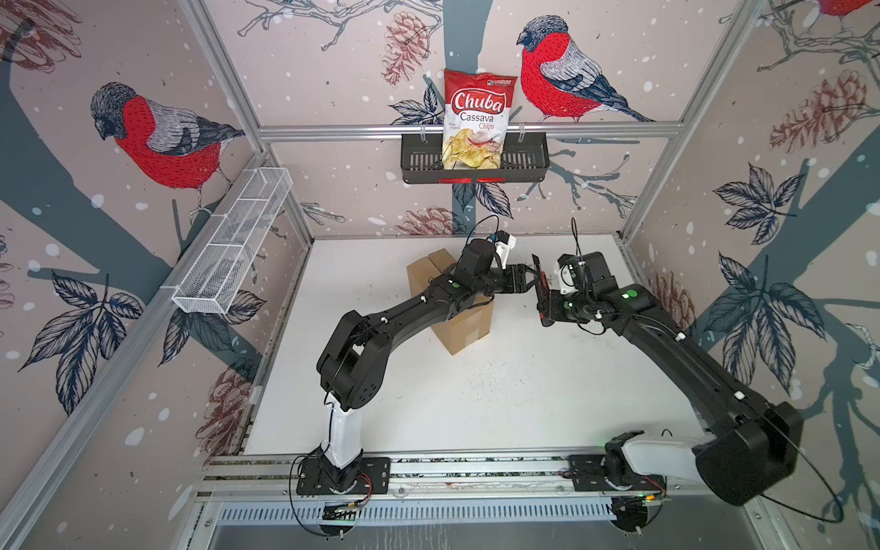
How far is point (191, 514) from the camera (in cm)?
71.2
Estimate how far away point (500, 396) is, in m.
0.865
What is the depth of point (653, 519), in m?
0.693
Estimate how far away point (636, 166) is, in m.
1.063
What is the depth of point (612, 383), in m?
0.899
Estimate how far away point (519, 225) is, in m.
1.240
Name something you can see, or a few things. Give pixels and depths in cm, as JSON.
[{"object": "aluminium base rail", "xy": [485, 489], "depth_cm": 73.3}]
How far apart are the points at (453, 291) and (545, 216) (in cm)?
69.4
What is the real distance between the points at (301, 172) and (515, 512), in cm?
109.5
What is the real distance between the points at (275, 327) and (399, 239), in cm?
51.1
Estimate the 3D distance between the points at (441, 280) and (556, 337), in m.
0.463
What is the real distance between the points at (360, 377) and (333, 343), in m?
0.073
